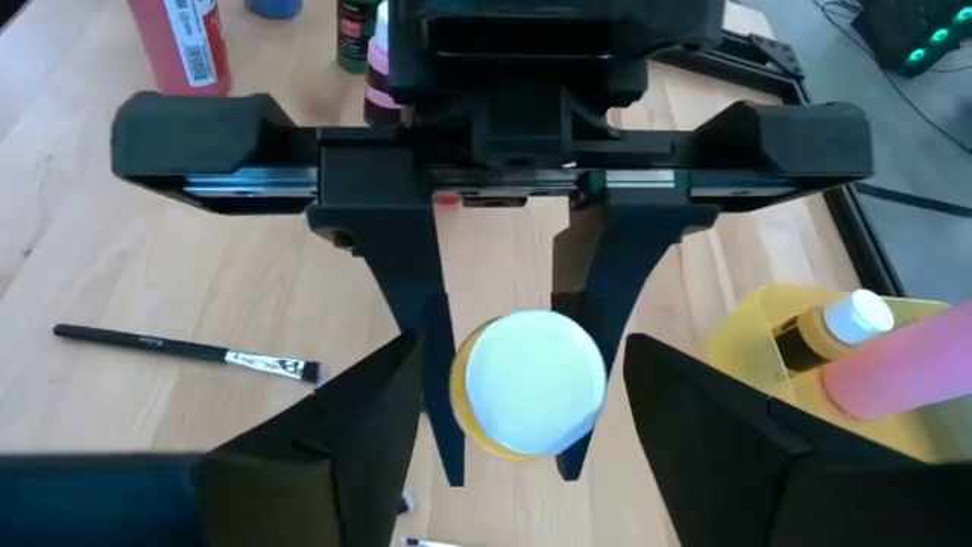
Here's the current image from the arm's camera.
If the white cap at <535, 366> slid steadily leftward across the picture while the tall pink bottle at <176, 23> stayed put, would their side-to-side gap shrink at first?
Yes.
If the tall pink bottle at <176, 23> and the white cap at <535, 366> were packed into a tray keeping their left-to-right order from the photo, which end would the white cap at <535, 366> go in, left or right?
Right.
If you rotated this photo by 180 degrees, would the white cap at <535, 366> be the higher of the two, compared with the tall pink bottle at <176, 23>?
Yes.
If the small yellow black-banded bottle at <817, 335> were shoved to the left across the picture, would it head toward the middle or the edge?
The middle.
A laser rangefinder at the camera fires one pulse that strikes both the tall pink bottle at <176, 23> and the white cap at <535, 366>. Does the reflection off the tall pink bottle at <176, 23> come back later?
Yes.
